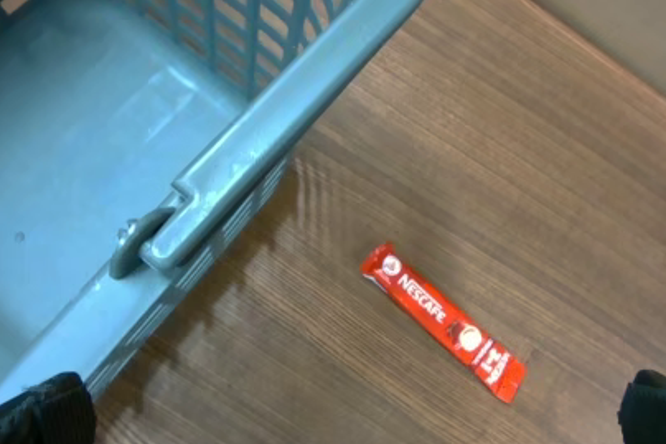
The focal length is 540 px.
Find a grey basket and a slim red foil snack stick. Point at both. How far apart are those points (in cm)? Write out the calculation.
Grey basket: pixel (93, 61), depth ≈ 40.4 cm
Slim red foil snack stick: pixel (500, 370), depth ≈ 41.9 cm
Offset across the image ≈ 39.3 cm
Depth offset = 41.9 - 40.4 = 1.5 cm
Total distance = √(offset across the image² + depth offset²) = √(39.3² + 1.5²) = 39.3 cm
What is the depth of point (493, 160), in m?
0.471
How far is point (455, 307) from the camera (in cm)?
42.8
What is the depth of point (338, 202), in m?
0.440
